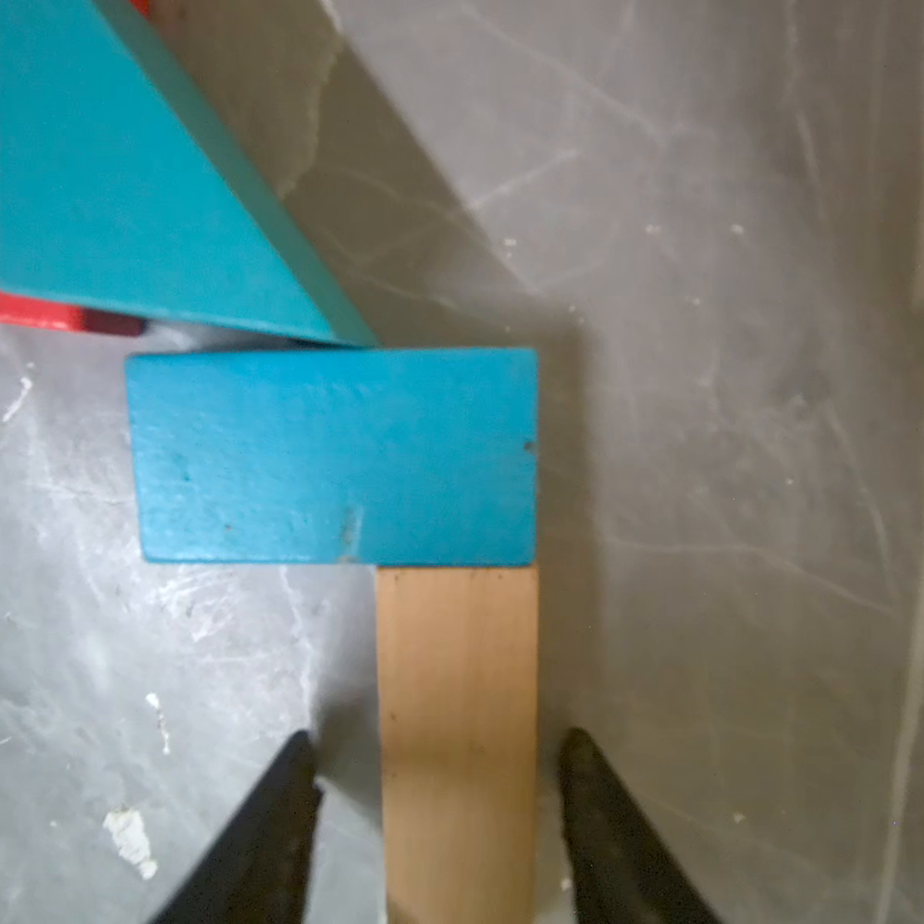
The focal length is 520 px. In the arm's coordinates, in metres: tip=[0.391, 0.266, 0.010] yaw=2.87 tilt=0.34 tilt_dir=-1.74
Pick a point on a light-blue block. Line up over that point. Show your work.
Light-blue block: pixel (306, 456)
Going straight down, the gripper lands at: (419, 757)
Offset right in the image: about -0.015 m
Offset up in the image: about 0.054 m
Image right, in the arm's axes = (cos(yaw), sin(yaw)) = (cos(2.87), sin(2.87)) = (-0.963, 0.268)
Image up, in the arm's axes = (-sin(yaw), cos(yaw)) = (-0.268, -0.963)
Move = offset right * image right + offset up * image up = -0.015 * (-0.963, 0.268) + 0.054 * (-0.268, -0.963) = (0.000, -0.056) m
New position = tip + move = (0.391, 0.266) + (0.000, -0.056) = (0.391, 0.210) m
Length of the move = sqrt(0.000^2 + (-0.056)^2) = 0.056 m
Lined up before moving (within 0.02 m)? 0.056 >= 0.02, so no
